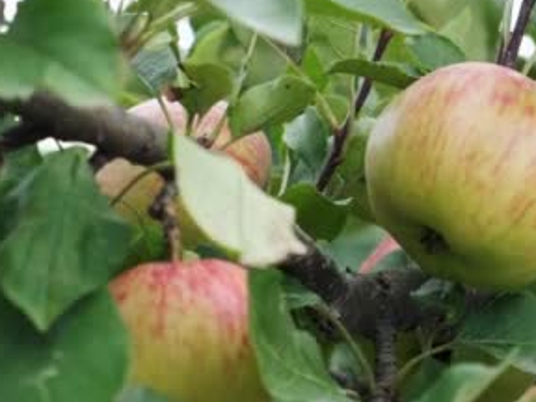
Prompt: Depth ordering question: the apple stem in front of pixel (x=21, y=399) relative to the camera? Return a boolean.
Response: False

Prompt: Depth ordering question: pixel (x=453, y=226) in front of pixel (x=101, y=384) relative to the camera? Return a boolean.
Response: False

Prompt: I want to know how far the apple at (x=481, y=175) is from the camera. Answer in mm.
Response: 731

